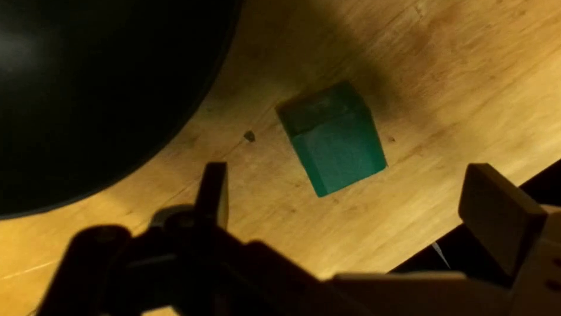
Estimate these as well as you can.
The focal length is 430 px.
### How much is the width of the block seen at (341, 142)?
Approx. 1.5 in.

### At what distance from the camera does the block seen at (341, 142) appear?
Approx. 7.9 in.

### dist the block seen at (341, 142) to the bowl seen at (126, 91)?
Approx. 3.8 in.

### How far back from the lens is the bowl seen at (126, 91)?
Approx. 6.8 in.

